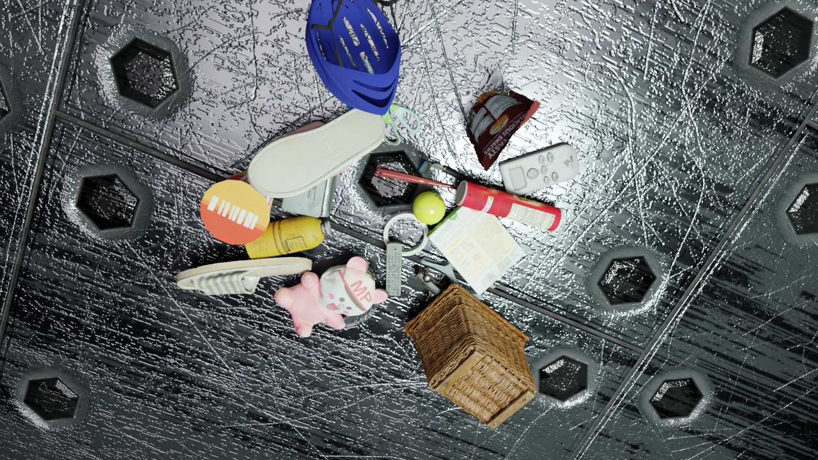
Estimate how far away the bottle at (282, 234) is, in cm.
117.6
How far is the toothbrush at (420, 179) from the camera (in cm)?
116.9
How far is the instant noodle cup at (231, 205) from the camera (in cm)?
112.1
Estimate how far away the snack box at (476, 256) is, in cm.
119.7
